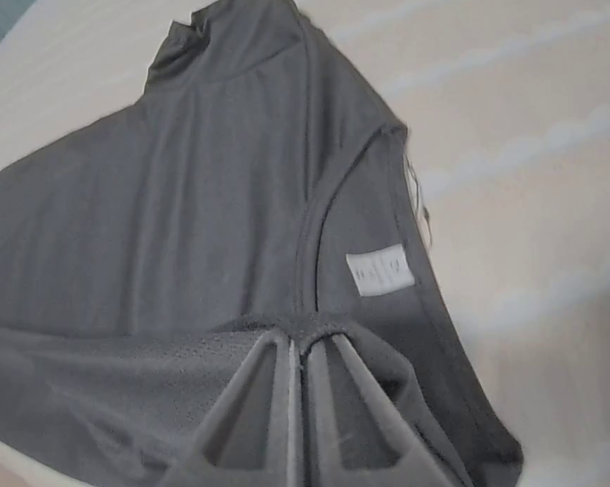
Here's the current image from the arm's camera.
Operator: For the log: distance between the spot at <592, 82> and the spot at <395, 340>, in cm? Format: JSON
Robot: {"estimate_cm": 19.0}
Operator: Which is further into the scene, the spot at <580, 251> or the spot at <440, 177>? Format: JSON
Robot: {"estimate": "spot at <440, 177>"}
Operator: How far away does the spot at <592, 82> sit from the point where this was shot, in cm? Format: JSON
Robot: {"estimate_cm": 17.2}
